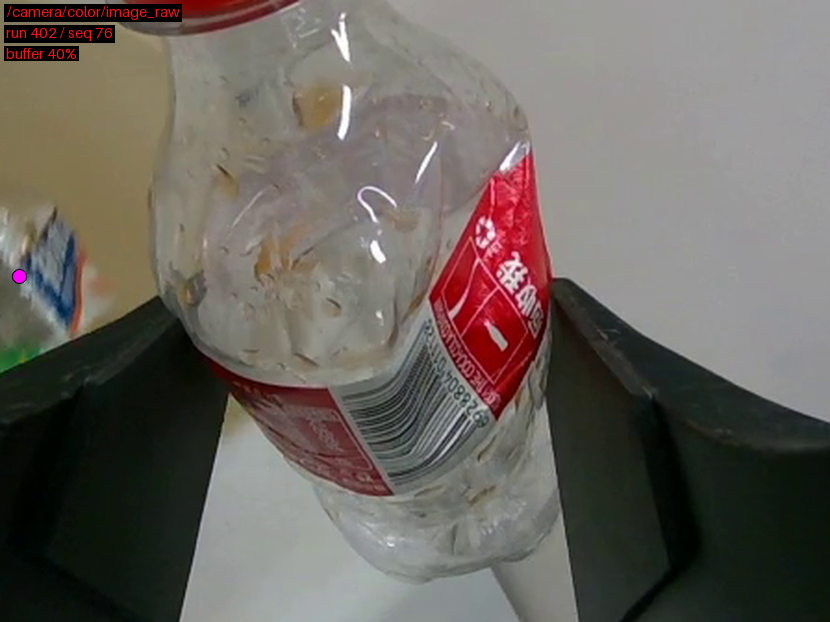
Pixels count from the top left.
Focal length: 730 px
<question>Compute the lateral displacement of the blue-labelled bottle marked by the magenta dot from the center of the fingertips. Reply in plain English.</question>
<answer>8.0 in left, approximately.</answer>
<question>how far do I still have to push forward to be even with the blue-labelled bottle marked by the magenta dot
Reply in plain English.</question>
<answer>Approximately 5.0 in.</answer>
